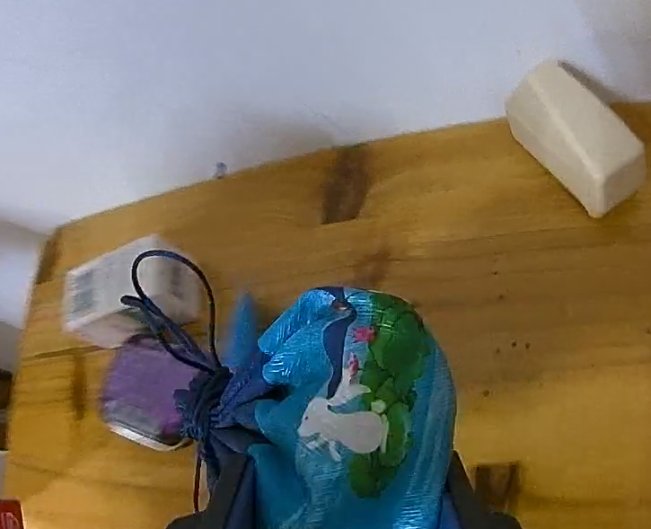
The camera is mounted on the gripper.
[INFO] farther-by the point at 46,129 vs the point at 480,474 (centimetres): 6.5
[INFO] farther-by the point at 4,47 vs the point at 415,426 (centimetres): 9.1
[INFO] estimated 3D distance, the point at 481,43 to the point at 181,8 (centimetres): 11.0
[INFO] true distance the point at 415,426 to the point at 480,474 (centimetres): 9.8
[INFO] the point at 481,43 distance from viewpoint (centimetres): 19.0
